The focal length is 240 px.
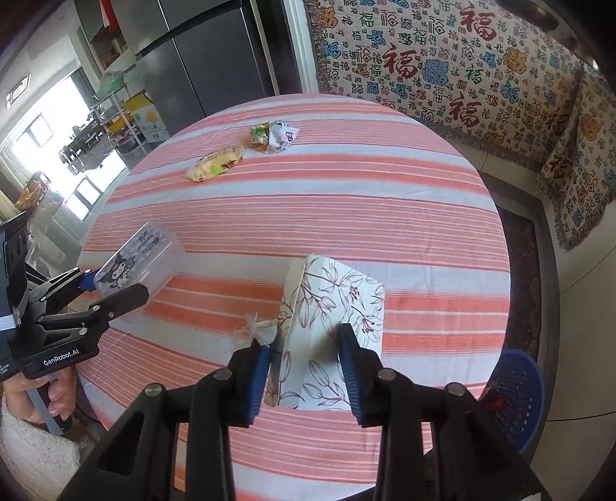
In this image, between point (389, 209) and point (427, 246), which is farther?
point (389, 209)

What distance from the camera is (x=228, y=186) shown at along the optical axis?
289mm

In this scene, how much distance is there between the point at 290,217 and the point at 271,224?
0.83 inches

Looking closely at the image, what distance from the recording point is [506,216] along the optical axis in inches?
27.80

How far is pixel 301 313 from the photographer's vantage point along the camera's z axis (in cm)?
11.5

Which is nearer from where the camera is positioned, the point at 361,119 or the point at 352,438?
the point at 352,438

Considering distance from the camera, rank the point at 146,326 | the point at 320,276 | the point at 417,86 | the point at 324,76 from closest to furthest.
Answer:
1. the point at 320,276
2. the point at 146,326
3. the point at 417,86
4. the point at 324,76

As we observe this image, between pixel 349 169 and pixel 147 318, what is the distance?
0.30m

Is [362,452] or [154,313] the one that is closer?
[362,452]

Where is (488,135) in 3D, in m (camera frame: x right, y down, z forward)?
(0.661, -0.470, 0.560)

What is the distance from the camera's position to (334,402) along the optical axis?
0.11 meters

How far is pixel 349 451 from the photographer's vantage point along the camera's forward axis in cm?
14.0

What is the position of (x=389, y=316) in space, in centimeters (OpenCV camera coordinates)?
(7.1, 4.3, 18.8)

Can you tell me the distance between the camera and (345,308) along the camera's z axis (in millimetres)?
129

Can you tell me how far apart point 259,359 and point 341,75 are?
3.047ft

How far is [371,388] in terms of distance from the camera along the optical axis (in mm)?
71

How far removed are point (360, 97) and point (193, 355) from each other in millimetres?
929

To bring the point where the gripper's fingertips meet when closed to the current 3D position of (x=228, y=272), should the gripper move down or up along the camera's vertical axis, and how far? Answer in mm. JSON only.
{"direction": "up", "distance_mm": 30}

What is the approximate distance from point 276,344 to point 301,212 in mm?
171

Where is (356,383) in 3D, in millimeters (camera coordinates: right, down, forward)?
(18, 41, 74)

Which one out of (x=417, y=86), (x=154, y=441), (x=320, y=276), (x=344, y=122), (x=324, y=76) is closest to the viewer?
(x=154, y=441)

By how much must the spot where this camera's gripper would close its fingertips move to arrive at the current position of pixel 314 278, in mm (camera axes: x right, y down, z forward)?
(4, -30, -5)

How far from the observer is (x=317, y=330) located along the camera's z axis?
0.11 m

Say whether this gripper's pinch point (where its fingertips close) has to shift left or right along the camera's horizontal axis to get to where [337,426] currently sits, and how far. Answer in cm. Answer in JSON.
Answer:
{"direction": "right", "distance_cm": 2.4}

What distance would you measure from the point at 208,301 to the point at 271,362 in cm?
13.1

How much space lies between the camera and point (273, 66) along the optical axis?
0.66m

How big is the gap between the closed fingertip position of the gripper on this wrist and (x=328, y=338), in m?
0.02
